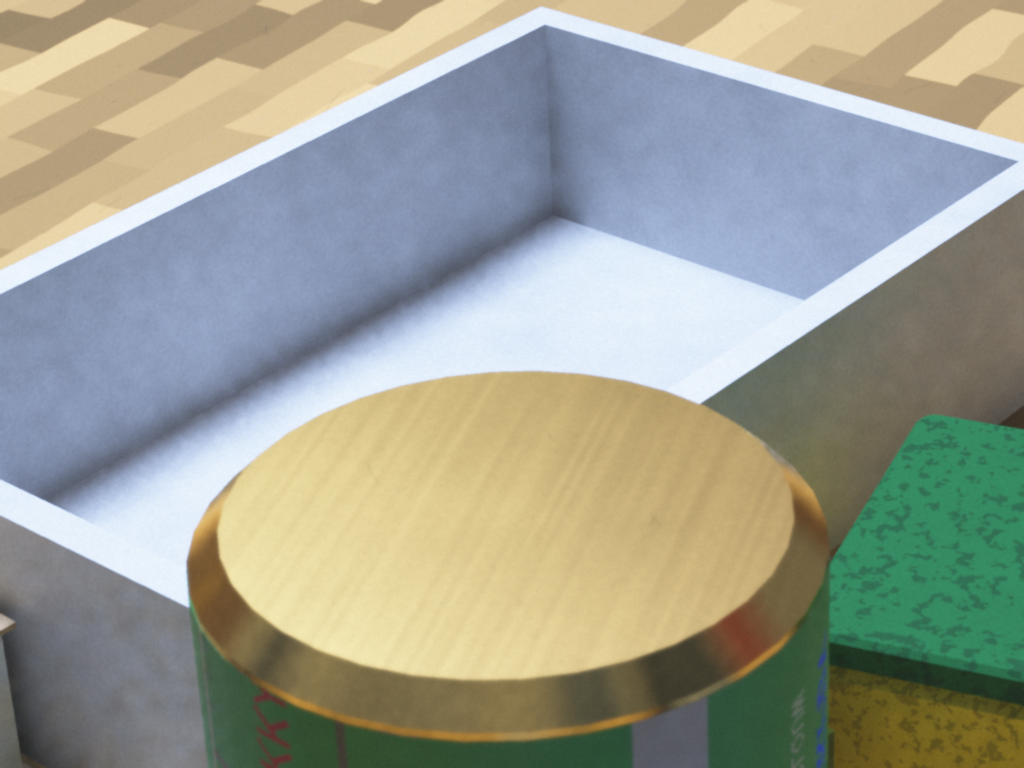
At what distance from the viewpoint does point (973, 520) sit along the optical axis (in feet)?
1.523

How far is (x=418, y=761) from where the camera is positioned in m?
0.303

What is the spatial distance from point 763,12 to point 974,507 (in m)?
0.297

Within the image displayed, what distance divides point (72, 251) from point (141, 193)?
13.4cm

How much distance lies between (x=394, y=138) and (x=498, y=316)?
43 mm

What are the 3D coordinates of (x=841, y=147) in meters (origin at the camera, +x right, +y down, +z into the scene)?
(0.066, -0.047, 0.574)

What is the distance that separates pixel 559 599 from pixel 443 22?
44.7 cm

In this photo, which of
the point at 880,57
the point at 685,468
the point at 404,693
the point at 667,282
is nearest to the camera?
the point at 404,693

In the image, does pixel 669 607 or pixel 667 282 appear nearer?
pixel 669 607

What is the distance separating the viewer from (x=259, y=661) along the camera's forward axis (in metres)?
0.311

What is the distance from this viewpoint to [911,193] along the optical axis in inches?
22.30

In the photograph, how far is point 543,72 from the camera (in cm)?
61.9

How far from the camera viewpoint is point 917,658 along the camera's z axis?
43.3 cm

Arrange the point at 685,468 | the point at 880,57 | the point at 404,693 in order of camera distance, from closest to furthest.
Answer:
the point at 404,693 < the point at 685,468 < the point at 880,57

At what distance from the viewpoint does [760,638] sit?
311 millimetres

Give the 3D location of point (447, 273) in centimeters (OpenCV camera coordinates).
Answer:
(-1.4, -2.4, 61.4)

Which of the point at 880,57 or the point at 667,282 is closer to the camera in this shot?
the point at 667,282

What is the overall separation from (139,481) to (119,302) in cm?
3.4

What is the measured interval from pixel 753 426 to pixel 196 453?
0.122 metres

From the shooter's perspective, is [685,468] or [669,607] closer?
[669,607]

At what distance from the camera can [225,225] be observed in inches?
21.91

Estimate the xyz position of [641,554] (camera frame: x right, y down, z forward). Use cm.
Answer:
(1.4, 1.9, 32.1)

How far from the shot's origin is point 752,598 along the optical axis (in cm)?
31.2
